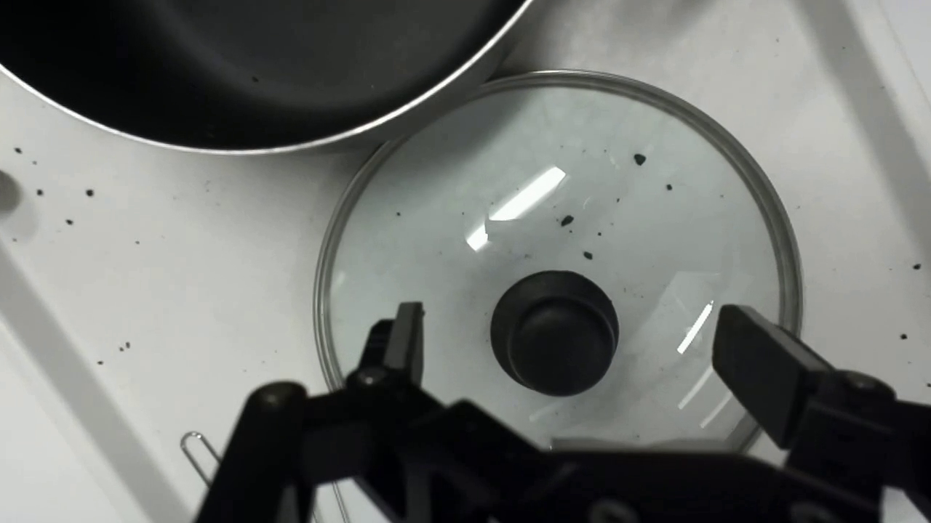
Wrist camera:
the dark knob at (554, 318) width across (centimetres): 7
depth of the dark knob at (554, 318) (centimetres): 27
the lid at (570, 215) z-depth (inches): 11
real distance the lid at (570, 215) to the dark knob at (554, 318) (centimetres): 6
